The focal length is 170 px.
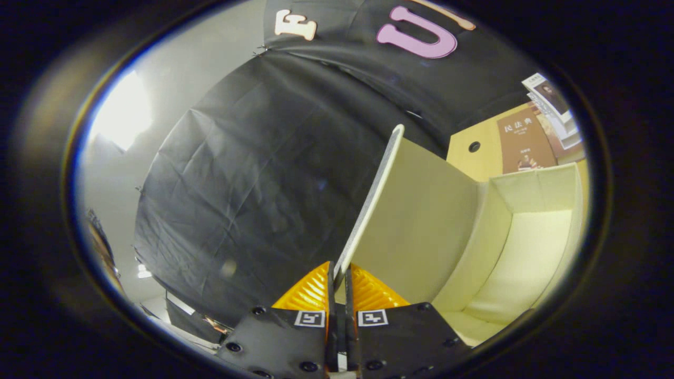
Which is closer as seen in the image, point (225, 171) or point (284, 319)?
point (284, 319)

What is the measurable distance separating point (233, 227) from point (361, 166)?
0.653 m

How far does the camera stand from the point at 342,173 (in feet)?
2.441

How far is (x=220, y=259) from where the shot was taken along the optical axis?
0.615 meters

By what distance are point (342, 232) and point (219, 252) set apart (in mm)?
592

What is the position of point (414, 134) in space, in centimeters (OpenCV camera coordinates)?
(37.2, -35.8, 76.6)

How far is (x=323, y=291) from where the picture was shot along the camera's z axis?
0.094 m

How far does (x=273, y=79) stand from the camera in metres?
0.718

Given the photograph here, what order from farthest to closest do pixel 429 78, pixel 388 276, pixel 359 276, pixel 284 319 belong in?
pixel 429 78, pixel 388 276, pixel 359 276, pixel 284 319

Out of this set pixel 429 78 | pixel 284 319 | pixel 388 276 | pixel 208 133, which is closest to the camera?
pixel 284 319

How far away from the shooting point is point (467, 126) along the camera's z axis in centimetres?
61.8

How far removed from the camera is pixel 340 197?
2.414 ft

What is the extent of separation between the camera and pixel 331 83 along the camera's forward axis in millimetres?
729

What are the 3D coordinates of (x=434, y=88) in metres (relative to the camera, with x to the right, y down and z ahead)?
(0.438, -0.578, 0.564)

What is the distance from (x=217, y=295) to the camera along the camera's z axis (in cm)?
57.7

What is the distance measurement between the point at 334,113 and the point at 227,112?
0.588 metres

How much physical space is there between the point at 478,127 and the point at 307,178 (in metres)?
0.788

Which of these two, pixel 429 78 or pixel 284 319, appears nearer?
pixel 284 319

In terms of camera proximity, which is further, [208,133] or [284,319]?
[208,133]

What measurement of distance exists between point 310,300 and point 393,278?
0.130 metres

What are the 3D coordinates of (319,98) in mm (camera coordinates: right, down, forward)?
(-109, -576, 752)

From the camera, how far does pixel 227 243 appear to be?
633 millimetres

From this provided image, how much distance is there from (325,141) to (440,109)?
24.03 inches
